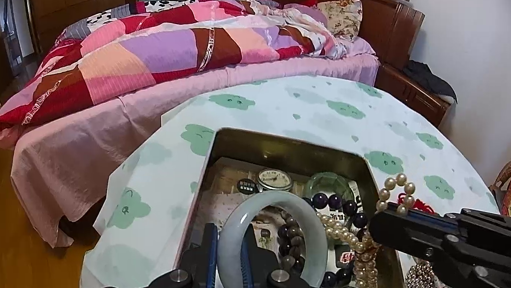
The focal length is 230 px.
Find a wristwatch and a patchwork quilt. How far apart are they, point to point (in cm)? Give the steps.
Wristwatch: at (274, 179), depth ≈ 20.5 cm
Patchwork quilt: at (186, 49), depth ≈ 69.7 cm
Gap across the image ≈ 45.0 cm
Depth gap = 69.7 − 20.5 = 49.2 cm
Straight-line distance = √(gap across the image² + depth gap²) = √(45.0² + 49.2²) = 66.7 cm
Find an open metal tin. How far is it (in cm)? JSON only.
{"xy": [283, 146], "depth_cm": 20.9}
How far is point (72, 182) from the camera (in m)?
0.624
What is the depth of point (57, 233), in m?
0.679
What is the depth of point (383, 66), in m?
1.130
